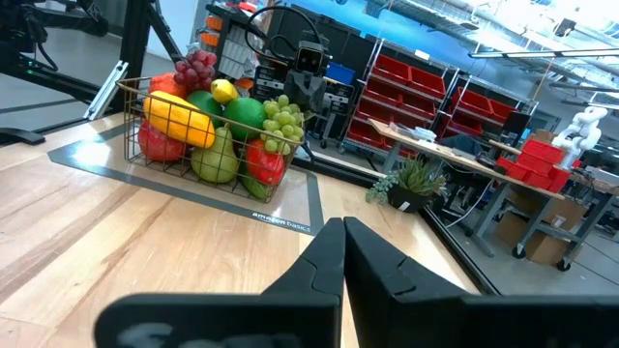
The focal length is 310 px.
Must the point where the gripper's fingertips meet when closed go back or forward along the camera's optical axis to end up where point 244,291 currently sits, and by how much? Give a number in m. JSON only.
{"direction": "forward", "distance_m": 0.217}

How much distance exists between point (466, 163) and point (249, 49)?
6.671 feet

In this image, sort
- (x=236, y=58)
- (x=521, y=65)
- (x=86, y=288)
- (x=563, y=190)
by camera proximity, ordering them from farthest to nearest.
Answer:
(x=521, y=65), (x=563, y=190), (x=236, y=58), (x=86, y=288)

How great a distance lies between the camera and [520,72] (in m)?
4.821

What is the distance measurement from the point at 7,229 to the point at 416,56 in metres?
4.837

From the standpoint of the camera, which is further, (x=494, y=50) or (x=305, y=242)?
(x=494, y=50)

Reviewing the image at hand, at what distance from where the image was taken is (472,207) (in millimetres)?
3219

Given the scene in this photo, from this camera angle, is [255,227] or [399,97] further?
[399,97]

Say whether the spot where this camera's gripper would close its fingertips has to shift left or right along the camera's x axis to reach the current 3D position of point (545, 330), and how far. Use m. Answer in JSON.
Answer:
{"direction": "right", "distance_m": 0.016}

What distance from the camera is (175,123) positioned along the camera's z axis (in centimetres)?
45.5

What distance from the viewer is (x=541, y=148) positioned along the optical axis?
2591 mm

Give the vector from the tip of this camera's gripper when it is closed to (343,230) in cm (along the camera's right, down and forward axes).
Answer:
(-0.1, -0.2, -1.7)

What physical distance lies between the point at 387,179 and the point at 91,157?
569 mm

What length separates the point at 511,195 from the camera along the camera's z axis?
3248 mm

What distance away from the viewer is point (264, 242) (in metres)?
0.419

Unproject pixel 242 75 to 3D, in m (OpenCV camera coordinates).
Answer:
(-0.573, -0.841, 2.621)

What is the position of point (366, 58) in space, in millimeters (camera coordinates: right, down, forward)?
(783, -1658, 4399)

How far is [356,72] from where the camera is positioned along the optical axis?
14.518ft

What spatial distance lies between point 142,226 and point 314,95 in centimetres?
32.5

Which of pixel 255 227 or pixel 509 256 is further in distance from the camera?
pixel 509 256

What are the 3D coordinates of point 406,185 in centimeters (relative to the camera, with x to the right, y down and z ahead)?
(21.1, 2.0, 68.5)

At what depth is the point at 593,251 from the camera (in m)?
3.944

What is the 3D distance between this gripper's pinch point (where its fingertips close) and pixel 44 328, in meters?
0.252

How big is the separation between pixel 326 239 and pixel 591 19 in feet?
17.993

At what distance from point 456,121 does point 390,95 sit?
1.088 metres

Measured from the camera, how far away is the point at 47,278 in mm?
261

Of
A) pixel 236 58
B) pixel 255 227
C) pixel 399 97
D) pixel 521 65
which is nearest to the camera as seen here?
pixel 255 227
